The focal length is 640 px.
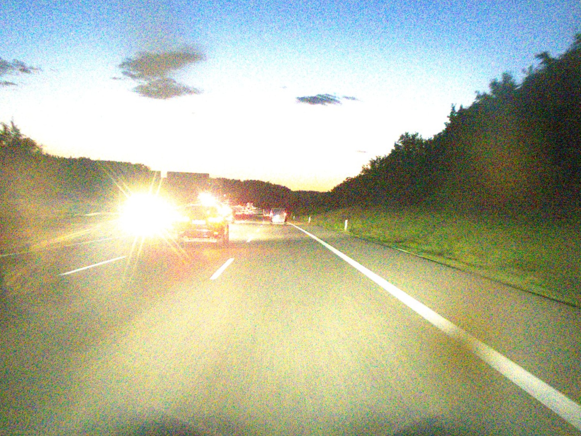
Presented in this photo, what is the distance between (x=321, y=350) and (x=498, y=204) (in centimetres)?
2933

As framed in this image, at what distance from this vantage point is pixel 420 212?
47.7 meters

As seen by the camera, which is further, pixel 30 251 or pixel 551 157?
pixel 551 157

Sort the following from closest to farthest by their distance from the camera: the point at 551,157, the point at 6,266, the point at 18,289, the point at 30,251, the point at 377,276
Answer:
the point at 18,289, the point at 377,276, the point at 6,266, the point at 30,251, the point at 551,157

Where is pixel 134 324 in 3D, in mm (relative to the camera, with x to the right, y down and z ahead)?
(-2109, 1369, 8744)

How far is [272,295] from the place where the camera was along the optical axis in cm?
1178

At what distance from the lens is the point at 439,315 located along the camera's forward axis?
9.89 m

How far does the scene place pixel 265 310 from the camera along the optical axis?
10230 millimetres

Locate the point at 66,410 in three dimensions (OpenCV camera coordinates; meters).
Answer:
(-1.73, 1.42, 5.01)

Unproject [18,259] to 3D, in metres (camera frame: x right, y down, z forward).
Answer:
(-8.14, 1.17, 19.31)

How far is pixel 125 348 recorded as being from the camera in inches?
281

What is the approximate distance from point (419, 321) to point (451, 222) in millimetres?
30001

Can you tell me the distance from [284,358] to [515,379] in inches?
91.3

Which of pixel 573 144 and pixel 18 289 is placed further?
pixel 573 144

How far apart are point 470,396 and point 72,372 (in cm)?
365

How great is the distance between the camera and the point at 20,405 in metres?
5.10

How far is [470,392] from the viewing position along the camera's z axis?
5567mm

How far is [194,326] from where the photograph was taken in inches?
342

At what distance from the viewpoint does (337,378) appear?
6.01 metres

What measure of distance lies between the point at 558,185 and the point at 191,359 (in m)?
27.7

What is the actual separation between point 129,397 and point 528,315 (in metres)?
6.78

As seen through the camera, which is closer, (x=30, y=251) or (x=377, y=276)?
(x=377, y=276)

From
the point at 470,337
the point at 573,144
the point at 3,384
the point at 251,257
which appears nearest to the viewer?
the point at 3,384
